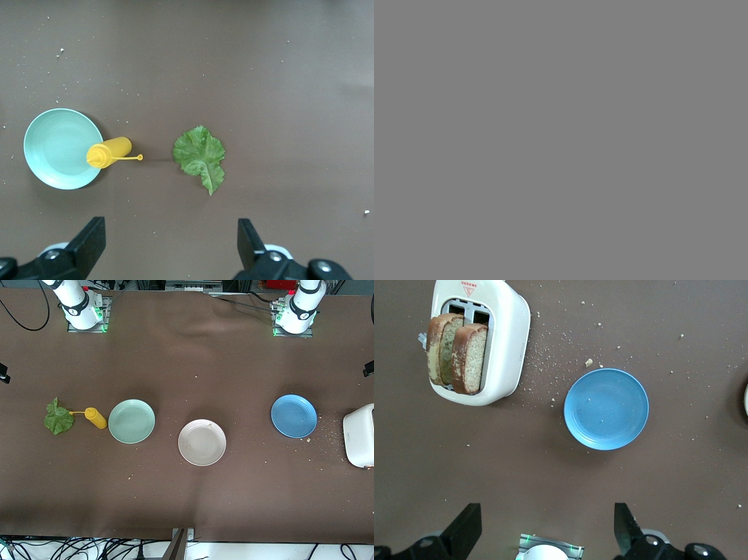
how about the white toaster at pixel (x=510, y=344), is it farther than 0.17 meters from the camera
Reply YES or NO. -> YES
camera to the spot at pixel (x=490, y=526) longer than camera to the spot at pixel (x=696, y=371)? Reply YES or NO. -> YES
Camera-to-blue plate at pixel (x=607, y=409) range? -> 0.548 meters
Need depth of the spot at pixel (x=586, y=308) from the camera. -> 0.492 meters
Need the farther of the spot at pixel (x=471, y=507) and the spot at pixel (x=529, y=507) from the camera. -> the spot at pixel (x=529, y=507)
